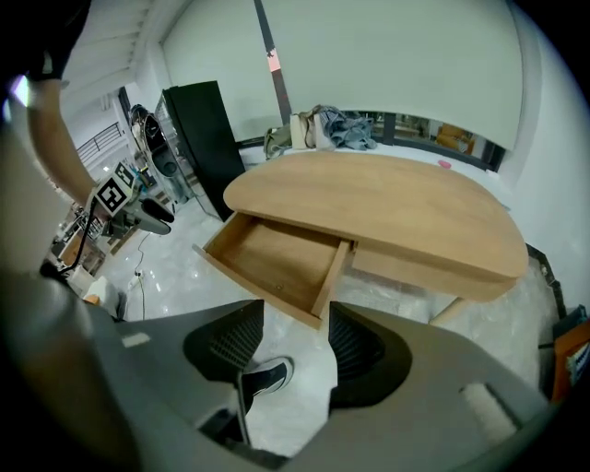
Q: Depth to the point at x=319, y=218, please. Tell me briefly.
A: 10.2 inches or so.
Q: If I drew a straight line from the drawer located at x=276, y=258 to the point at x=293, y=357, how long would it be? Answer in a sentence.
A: It's about 16.4 inches.
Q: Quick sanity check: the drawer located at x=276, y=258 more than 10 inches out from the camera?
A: yes
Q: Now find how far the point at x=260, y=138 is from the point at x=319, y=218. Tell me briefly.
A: About 58.7 inches, straight-line.
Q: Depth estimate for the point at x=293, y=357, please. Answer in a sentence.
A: I'd estimate 16.6 inches.
